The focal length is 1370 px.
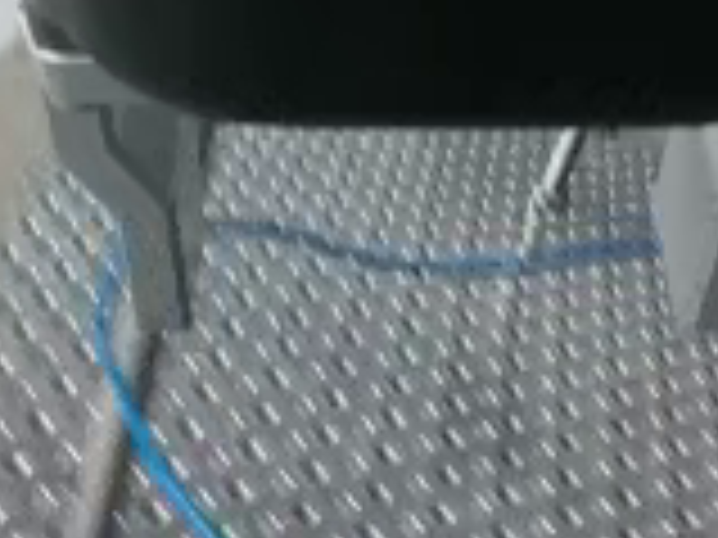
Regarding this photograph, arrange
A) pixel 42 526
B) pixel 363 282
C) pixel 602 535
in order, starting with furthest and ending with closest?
pixel 363 282, pixel 602 535, pixel 42 526

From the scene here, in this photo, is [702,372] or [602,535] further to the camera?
[702,372]

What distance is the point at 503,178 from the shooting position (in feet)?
2.101

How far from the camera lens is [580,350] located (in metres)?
0.524

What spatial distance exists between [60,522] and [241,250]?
0.552 feet

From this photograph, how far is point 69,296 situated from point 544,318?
187mm

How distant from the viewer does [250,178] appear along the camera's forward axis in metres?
0.566

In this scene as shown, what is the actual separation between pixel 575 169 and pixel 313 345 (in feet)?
0.796

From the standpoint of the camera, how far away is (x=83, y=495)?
1.102ft

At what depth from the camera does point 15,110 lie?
553 millimetres

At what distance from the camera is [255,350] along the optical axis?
1.517ft

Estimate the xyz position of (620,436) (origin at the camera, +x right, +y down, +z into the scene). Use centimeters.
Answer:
(9.1, 5.8, 48.3)

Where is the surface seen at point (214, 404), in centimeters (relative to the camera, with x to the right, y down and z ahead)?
(-4.5, 4.2, 42.9)

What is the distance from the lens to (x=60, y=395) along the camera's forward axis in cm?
41.0

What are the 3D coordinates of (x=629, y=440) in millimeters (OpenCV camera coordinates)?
(94, 60, 480)

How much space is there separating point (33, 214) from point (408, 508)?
0.177 meters

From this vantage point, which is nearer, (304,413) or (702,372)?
(304,413)

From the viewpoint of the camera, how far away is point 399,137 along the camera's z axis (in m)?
0.646

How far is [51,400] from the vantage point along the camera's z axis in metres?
0.407

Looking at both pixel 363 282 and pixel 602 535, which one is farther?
pixel 363 282

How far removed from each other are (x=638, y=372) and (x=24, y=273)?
23.1 centimetres

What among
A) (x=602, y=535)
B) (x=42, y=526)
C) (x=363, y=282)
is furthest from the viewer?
(x=363, y=282)

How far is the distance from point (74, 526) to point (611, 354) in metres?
0.253
